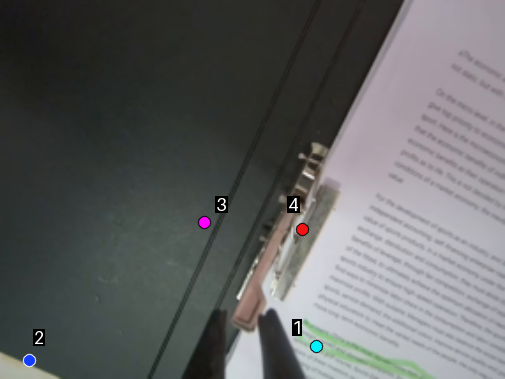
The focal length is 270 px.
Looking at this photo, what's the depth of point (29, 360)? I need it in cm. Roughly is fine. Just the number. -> 18
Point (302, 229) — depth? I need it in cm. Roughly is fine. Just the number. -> 16
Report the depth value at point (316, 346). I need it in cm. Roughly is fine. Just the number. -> 18
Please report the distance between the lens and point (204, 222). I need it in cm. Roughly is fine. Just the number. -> 16
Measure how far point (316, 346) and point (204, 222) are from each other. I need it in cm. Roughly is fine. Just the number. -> 10
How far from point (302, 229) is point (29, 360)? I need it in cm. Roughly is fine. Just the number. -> 20
